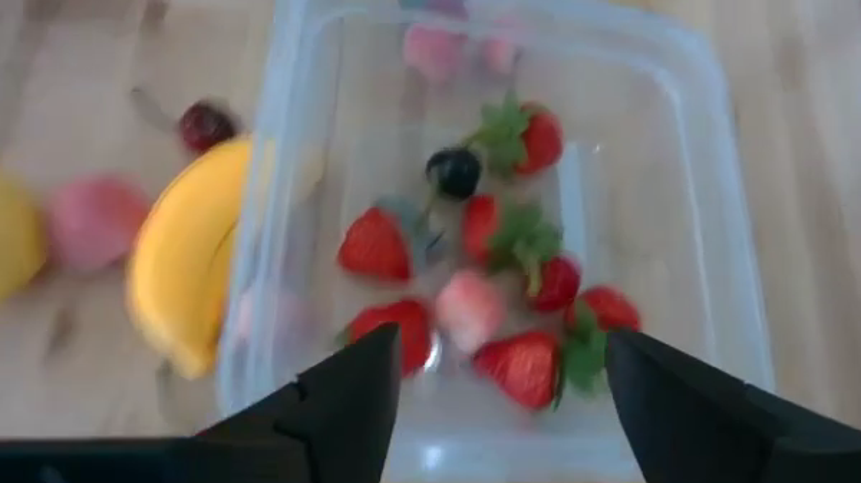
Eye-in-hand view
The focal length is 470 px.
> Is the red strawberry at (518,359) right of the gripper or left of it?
right
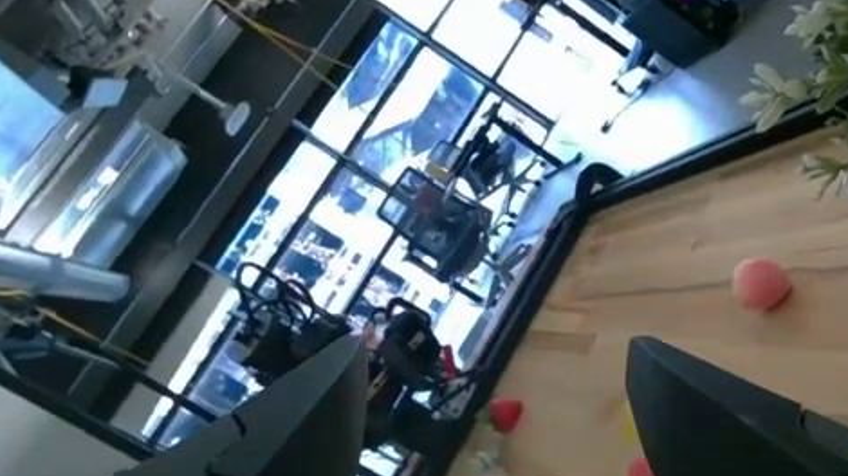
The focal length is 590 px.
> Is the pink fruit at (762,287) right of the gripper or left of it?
right
